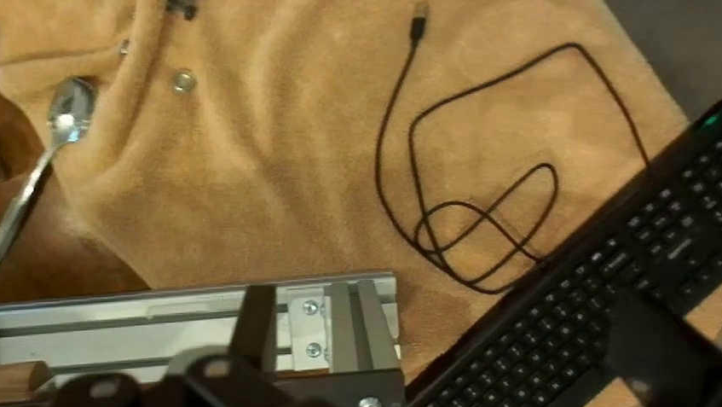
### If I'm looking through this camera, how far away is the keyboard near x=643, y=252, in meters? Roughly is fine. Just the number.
0.61

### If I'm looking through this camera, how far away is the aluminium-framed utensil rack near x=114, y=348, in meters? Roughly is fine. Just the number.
0.57

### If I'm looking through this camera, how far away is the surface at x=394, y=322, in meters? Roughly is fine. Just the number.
0.58

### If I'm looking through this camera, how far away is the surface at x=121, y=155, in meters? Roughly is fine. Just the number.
0.58

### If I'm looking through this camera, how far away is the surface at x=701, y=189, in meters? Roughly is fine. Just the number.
0.61

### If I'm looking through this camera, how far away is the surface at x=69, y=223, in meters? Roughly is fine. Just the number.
0.59

